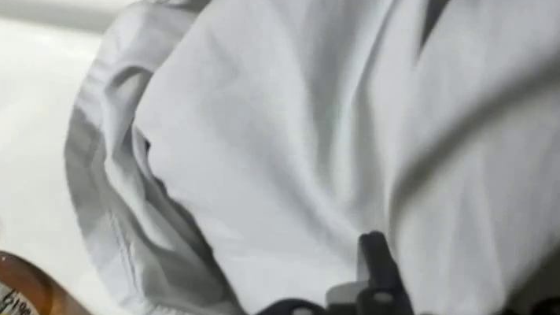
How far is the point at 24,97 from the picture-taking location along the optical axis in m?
0.306

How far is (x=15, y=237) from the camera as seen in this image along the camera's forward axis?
0.392 m

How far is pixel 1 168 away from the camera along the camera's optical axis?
35.1cm

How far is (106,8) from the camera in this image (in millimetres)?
276

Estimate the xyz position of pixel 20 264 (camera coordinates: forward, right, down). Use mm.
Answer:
(401, -181, 75)

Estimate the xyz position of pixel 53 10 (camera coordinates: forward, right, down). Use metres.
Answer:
(0.284, -0.108, -0.069)

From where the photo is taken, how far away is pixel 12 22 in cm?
28.4

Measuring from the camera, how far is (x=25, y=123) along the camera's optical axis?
0.318 metres

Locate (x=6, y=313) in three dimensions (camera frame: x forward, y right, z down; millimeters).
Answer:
(375, -179, 103)

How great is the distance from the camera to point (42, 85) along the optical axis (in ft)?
0.972

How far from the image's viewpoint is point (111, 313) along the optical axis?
0.413 m

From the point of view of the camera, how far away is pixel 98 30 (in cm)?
27.0
